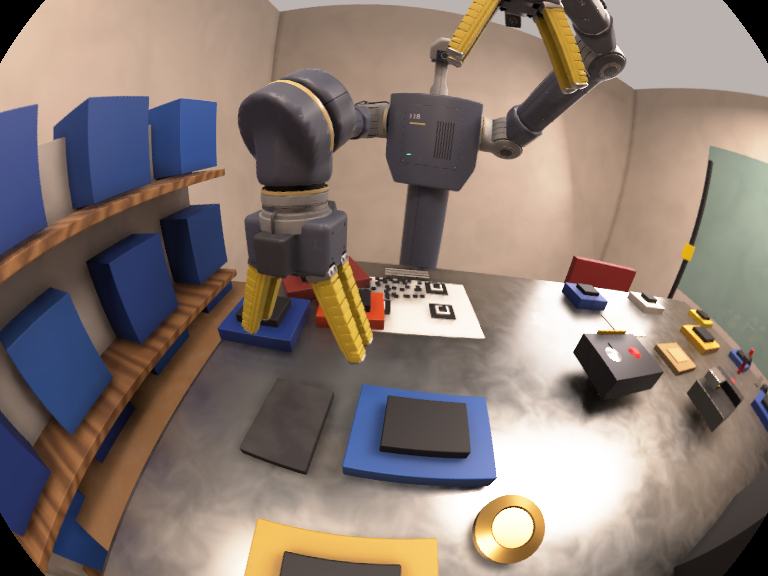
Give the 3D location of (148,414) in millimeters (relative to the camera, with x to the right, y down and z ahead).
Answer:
(-555, 298, 408)

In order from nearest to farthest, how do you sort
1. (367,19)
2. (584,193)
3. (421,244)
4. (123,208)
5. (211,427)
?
(211,427)
(123,208)
(421,244)
(367,19)
(584,193)

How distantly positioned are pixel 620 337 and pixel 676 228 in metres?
2.293

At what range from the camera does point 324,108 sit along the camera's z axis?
0.165m

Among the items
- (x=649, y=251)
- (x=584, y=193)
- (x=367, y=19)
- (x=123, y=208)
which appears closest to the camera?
(x=123, y=208)

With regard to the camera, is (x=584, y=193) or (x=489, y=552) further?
(x=584, y=193)

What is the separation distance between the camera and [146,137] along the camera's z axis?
1.230 ft

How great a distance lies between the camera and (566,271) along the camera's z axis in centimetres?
248.1

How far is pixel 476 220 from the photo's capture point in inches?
89.92

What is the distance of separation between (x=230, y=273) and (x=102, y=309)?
459mm

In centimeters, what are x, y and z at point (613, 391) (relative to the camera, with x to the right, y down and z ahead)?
(39.4, 17.8, 31.7)

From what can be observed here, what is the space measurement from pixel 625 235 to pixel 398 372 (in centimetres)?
301.8

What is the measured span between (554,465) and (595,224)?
2.943 metres

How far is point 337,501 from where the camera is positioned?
23.0 centimetres

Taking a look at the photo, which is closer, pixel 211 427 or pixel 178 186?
pixel 211 427

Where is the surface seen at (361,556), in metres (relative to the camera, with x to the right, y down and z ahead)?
(-0.021, 0.250, 0.159)

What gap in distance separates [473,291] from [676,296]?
2324 mm

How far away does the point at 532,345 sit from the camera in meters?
0.496

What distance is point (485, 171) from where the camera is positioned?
205.8 cm

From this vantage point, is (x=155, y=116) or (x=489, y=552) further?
(x=155, y=116)

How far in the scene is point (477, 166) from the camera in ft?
6.700

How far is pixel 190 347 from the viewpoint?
0.625m

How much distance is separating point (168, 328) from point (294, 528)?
2.001 feet
